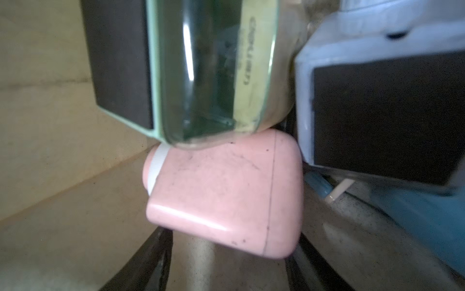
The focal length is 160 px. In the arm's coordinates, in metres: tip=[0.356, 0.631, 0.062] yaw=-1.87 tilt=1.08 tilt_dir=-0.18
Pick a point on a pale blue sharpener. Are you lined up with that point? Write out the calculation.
Pale blue sharpener: at (377, 113)
Spot straight below the gripper: (230, 235)
Gap right in the image ≈ 0.061 m
Gap up in the image ≈ 0.025 m
Image right, in the arm's axes = (cos(yaw), sin(yaw)) = (cos(-1.87), sin(-1.87)) = (-0.295, -0.956)
Image up, in the arm's axes = (-sin(yaw), cos(yaw)) = (0.956, -0.295)
Move = gap right · image right + gap up · image up = 0.061 · (-0.295, -0.956) + 0.025 · (0.956, -0.295) = (0.006, -0.066) m
Target = tip + move = (0.356, 0.631) + (0.006, -0.066) = (0.362, 0.565) m
Length of the move = √(0.006² + (-0.066)²) = 0.066 m
Lined up (within 0.02 m)? 0.066 ≥ 0.02, so no
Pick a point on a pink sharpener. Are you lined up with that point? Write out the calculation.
Pink sharpener: at (220, 197)
Spot straight below the gripper: (230, 235)
Gap right in the image ≈ 0.003 m
Gap up in the image ≈ 0.009 m
Image right, in the arm's axes = (cos(yaw), sin(yaw)) = (cos(-1.87), sin(-1.87)) = (-0.295, -0.956)
Image up, in the arm's axes = (-sin(yaw), cos(yaw)) = (0.956, -0.295)
Move = gap right · image right + gap up · image up = 0.003 · (-0.295, -0.956) + 0.009 · (0.956, -0.295) = (0.008, -0.006) m
Target = tip + move = (0.356, 0.631) + (0.008, -0.006) = (0.364, 0.625) m
Length of the move = √(0.008² + (-0.006)²) = 0.010 m
Lined up (within 0.02 m)? 0.010 < 0.02, so yes
